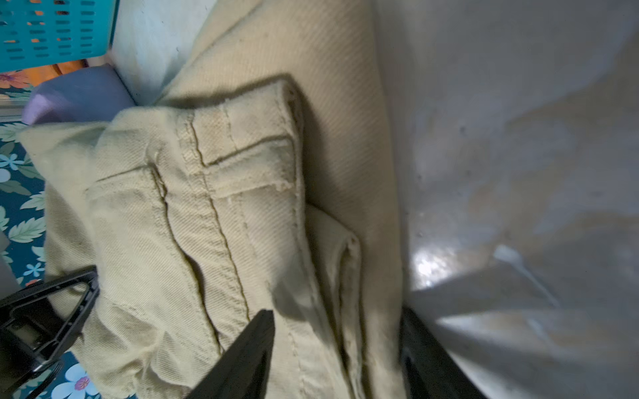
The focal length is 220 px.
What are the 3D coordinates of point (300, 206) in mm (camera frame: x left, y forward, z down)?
(8, 79, 3)

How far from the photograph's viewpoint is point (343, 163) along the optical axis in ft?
0.239

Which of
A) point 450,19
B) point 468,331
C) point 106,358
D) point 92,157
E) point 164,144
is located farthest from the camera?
point 106,358

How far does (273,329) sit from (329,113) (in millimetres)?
77

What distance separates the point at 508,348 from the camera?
0.071m

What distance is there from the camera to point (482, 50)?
0.179 ft

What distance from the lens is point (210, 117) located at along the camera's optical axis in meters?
0.091

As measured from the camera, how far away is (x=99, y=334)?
0.678 feet

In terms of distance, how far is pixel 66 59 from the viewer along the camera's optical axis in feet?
0.652

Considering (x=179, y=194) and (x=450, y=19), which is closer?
(x=450, y=19)

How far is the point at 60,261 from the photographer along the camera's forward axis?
7.52 inches

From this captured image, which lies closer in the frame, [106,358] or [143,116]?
[143,116]

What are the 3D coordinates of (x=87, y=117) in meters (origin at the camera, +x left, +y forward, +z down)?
(0.203, 0.191, -0.064)

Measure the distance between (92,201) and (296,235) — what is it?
169 millimetres

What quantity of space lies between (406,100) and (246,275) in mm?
96

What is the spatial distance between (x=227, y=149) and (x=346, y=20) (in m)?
0.060

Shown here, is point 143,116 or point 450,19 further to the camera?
point 143,116

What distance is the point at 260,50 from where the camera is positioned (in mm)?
76

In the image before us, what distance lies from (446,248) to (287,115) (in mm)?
66

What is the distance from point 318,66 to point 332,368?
4.16 inches

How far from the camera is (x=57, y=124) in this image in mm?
171

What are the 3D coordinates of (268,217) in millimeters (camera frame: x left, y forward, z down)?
(21, 86, 7)

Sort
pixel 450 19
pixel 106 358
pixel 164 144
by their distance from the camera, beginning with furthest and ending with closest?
pixel 106 358, pixel 164 144, pixel 450 19
